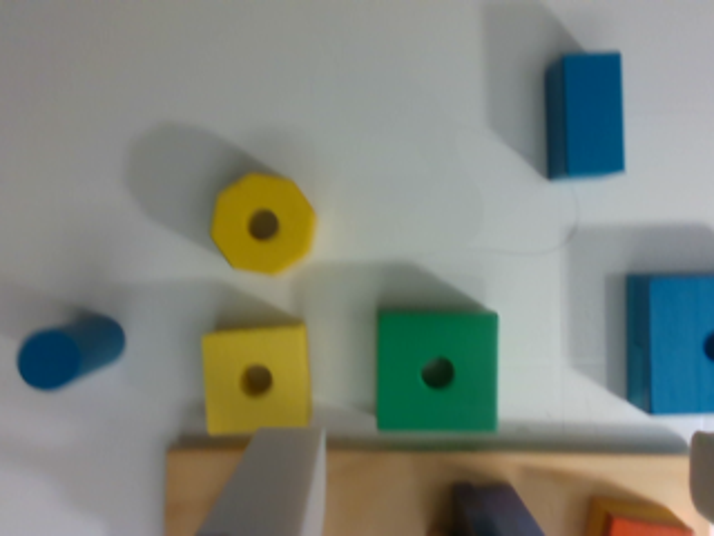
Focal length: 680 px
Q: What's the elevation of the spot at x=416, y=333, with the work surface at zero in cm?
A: 2.9
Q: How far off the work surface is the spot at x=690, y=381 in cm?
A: 2.7
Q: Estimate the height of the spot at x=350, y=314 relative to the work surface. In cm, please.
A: 0.0
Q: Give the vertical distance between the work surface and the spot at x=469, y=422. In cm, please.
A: 2.9
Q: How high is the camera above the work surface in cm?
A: 36.5
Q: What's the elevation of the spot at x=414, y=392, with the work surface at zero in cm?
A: 2.8
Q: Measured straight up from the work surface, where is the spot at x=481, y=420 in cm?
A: 2.9
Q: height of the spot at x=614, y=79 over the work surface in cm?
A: 2.7
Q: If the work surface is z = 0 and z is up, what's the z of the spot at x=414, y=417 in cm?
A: 2.8
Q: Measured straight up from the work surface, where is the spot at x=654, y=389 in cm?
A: 2.7
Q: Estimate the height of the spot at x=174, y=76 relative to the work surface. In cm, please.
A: 0.0
